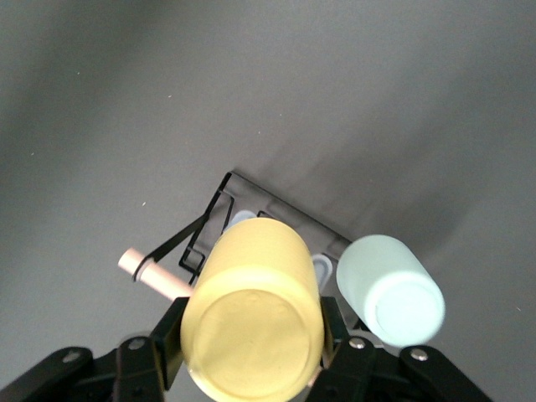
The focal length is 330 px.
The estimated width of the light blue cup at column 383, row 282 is 60 mm.
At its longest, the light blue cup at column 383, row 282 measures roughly 100 mm.
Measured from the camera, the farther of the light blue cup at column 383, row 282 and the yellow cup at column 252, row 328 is the light blue cup.
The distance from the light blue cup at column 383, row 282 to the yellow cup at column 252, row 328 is 134 mm.
